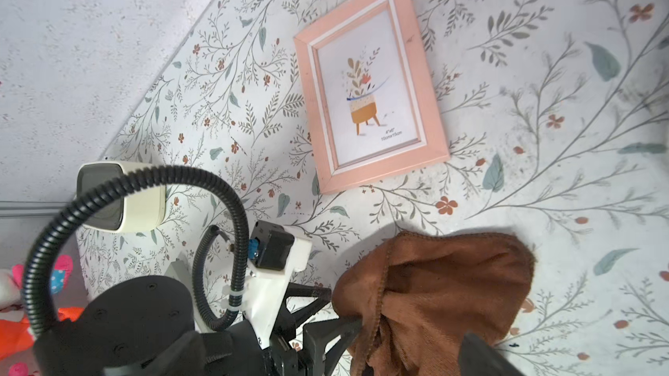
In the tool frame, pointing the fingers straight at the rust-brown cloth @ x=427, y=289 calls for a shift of 3.5 inches right and 3.7 inches down.
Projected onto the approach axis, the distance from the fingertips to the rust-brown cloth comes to 4.9 inches.
